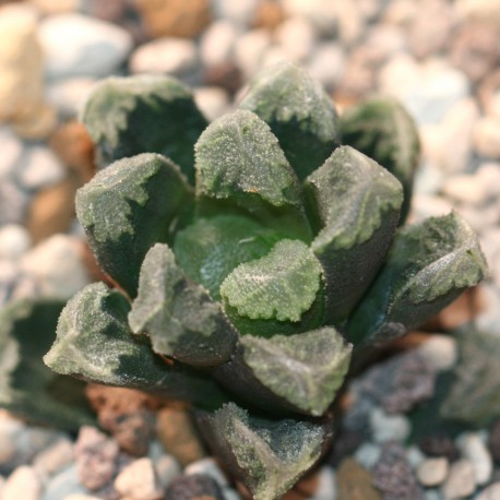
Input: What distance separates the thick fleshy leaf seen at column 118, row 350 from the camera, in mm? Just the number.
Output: 130
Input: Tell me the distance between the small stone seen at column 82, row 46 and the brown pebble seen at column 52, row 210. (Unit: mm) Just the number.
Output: 24
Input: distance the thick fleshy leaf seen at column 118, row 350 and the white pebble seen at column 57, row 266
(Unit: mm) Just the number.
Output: 37
